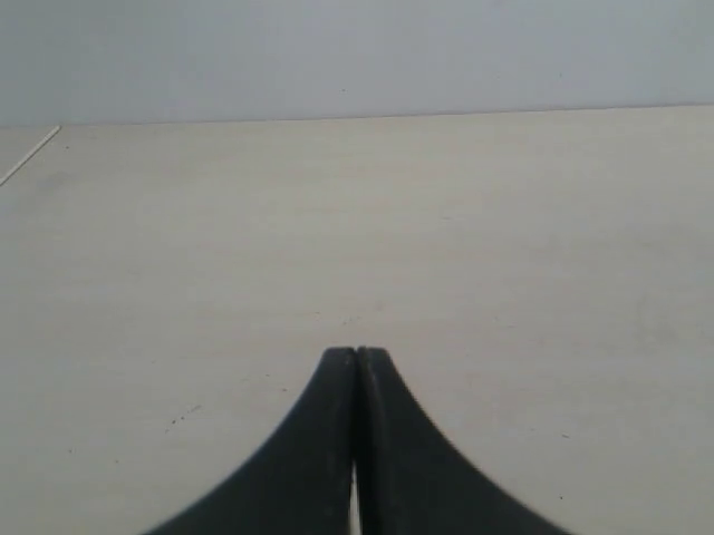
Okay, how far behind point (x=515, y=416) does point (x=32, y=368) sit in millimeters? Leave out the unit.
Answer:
48
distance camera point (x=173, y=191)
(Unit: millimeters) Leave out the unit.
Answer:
539
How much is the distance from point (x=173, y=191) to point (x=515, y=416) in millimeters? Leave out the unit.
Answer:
382
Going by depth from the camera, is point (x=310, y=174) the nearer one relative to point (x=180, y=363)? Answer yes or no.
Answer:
no
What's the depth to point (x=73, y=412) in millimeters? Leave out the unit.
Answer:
330
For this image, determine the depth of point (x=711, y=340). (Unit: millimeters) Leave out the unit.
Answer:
352
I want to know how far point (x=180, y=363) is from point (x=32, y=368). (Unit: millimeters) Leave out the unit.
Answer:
96
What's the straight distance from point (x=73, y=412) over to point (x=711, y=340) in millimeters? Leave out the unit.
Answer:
396
